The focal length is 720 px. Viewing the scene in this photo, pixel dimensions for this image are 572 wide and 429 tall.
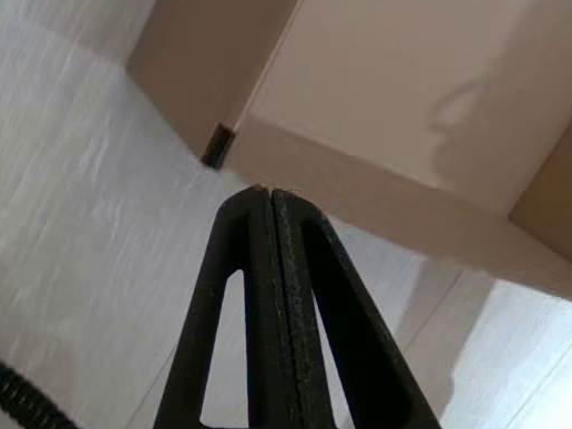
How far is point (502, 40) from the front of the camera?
474mm

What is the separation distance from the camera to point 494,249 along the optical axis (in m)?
0.452

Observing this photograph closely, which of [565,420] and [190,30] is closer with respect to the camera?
[190,30]

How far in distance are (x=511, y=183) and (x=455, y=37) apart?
13.5 centimetres

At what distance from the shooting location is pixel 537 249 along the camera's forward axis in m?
0.506

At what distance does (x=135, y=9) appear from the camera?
0.361 m

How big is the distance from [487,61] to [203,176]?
19.7 centimetres

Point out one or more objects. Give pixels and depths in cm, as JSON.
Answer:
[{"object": "shoebox", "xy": [384, 190], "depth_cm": 43.6}]

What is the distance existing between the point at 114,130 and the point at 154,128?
0.075 feet

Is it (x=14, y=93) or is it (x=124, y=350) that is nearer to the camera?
(x=14, y=93)

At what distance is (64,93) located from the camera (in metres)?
0.362

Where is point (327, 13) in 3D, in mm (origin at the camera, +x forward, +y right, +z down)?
(405, 21, -110)

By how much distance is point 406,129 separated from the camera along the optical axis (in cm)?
47.1

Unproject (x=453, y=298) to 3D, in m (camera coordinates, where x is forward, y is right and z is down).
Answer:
(0.586, 0.130, 0.068)

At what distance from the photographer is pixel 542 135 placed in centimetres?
53.2

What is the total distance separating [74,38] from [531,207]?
1.144ft

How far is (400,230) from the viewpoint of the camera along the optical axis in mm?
388

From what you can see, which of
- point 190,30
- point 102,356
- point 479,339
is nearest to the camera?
point 190,30
